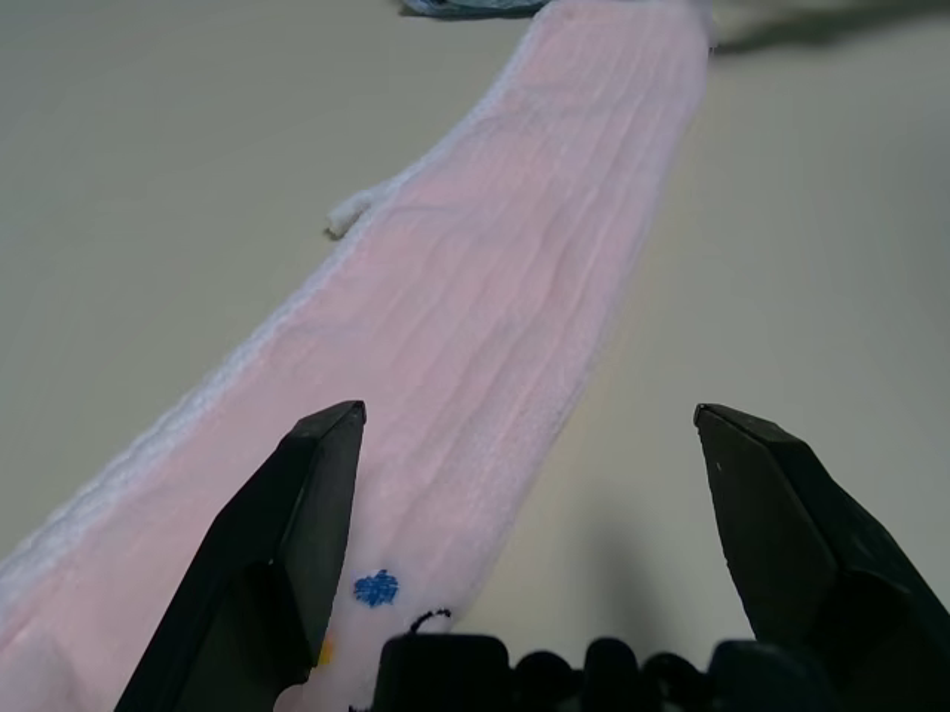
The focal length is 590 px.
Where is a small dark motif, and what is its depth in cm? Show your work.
Position in the image: (376, 588)
Edges: (354, 593), (397, 584)
Size in the image = √((397 − 354)² + (593 − 584)²) = 44 px
Actual size ≈ 1.2 cm
Distance from the camera = focal length × actual size ÷ size in the image = 590 × 1.2 ÷ 44 = 16.1 cm
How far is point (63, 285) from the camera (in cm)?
25.9
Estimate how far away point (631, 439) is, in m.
0.189
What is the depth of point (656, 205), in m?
0.273
